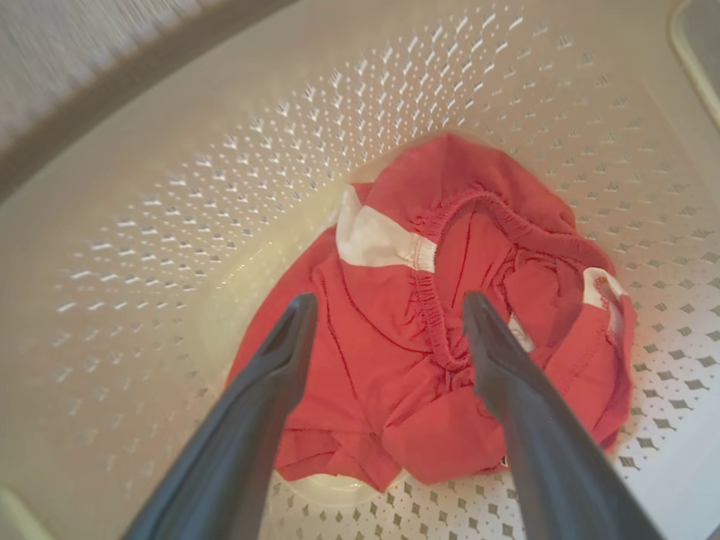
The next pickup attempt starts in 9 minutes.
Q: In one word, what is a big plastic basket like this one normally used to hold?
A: Laundry
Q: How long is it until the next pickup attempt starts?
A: 9 minutes
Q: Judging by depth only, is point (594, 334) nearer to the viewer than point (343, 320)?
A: yep
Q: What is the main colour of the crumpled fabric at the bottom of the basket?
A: Red
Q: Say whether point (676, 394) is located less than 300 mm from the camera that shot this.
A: yep
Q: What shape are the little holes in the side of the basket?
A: Diamond-shaped
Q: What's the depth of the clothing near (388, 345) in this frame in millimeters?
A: 231
